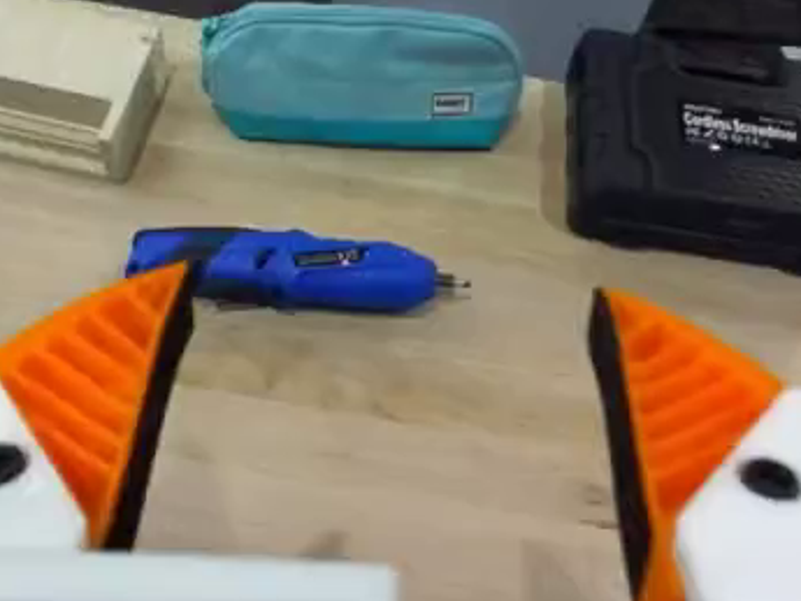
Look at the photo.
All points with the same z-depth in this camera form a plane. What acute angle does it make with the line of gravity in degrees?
63°.
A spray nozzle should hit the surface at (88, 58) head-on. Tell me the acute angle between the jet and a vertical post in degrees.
2°.
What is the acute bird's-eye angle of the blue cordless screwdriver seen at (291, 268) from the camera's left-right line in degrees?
3°.
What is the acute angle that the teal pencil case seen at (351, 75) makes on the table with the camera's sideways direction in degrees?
1°.
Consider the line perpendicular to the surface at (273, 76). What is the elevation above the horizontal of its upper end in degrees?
25°.
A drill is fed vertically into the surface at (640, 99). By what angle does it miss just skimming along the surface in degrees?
88°.
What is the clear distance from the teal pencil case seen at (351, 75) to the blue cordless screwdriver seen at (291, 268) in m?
0.10m.
